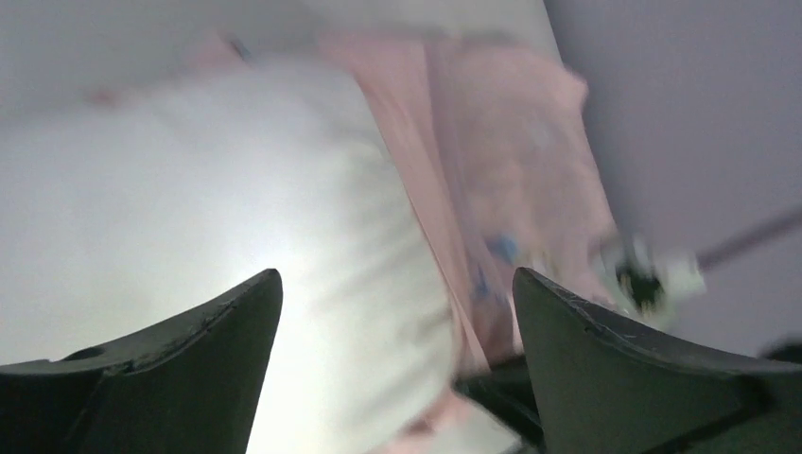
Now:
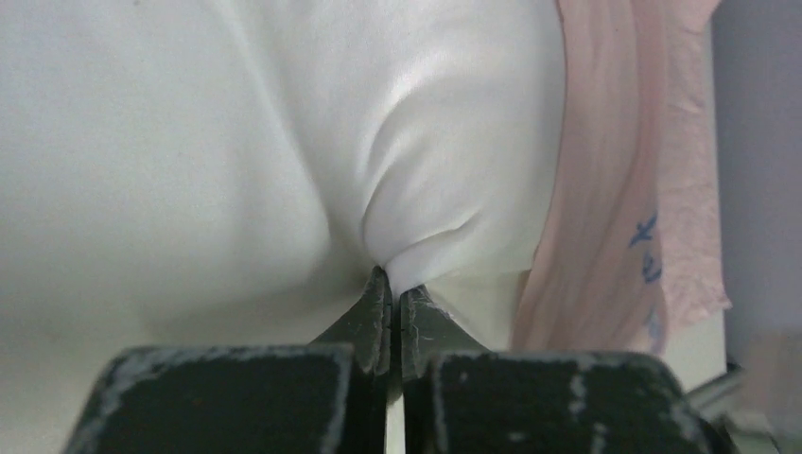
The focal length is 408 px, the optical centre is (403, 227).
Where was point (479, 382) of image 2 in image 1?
on the gripper
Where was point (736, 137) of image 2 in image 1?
[608, 156]
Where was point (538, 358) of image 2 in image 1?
on the gripper
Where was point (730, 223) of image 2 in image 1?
[622, 224]
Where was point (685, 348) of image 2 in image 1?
hidden
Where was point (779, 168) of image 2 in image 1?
[643, 175]
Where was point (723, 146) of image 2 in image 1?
[602, 164]
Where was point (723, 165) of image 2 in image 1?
[605, 179]
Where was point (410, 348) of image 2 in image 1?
on the gripper
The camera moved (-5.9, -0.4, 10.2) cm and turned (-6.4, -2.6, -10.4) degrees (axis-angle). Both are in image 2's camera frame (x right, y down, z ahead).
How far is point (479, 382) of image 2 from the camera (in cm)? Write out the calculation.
Match in image 1: it moves with the camera, so can't triangulate
Estimated depth ≈ 3.3 cm
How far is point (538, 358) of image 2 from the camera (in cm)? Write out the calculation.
Match in image 1: it moves with the camera, so can't triangulate
Estimated depth ≈ 3.4 cm
